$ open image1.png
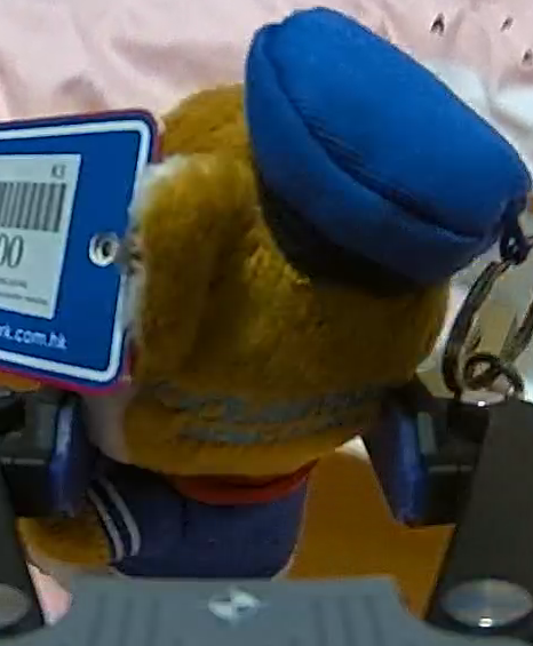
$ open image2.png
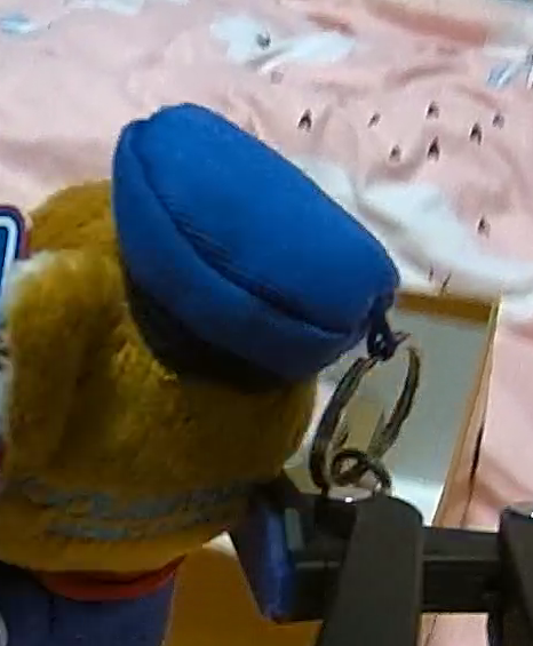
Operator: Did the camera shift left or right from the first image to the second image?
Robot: right
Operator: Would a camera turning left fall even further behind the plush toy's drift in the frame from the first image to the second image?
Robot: no
